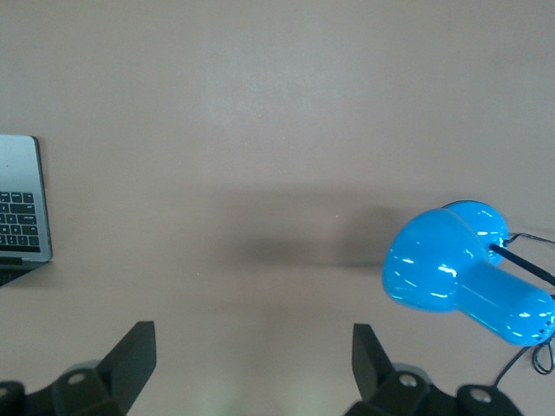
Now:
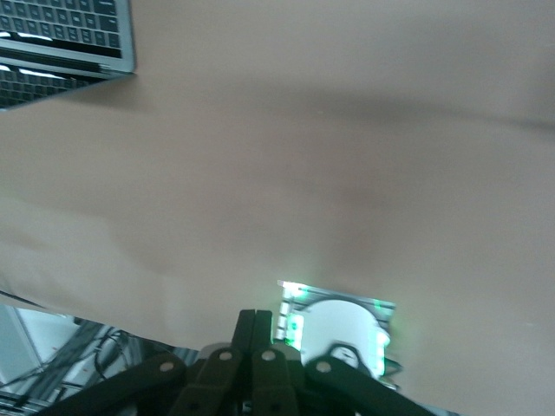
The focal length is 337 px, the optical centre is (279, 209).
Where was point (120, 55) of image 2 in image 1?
[38, 250]
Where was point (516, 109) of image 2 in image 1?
[334, 256]
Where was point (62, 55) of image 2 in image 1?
out of view
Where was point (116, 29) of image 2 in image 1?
[36, 233]
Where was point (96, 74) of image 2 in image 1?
[19, 266]
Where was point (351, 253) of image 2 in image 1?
[249, 383]
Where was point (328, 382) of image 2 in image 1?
on the gripper
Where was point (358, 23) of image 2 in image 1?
[211, 214]
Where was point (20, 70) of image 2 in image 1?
out of view
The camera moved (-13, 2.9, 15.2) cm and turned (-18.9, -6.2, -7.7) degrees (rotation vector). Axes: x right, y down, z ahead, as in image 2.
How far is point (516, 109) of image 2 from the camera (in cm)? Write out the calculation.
Same point in image 1: (334, 256)
Lens distortion: small
Without the rotation = (334, 256) rotated by (18.9, 6.2, 7.7) degrees = (373, 154)
Disparity in x = 373 - 516 = -143 px
Pixels from centre = 373 - 279 = 94 px
Depth = (focal length * move right - pixels from centre * move ahead) / disparity = (337 * (-13) - 94 * 15.2) / (-143) = (-4381 - 1428.8) / (-143) = -5809.8 / (-143) = 40.6 cm
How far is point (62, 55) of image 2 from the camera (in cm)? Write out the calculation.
Same point in image 1: out of view, so can't triangulate
Depth ~ 44.7 cm
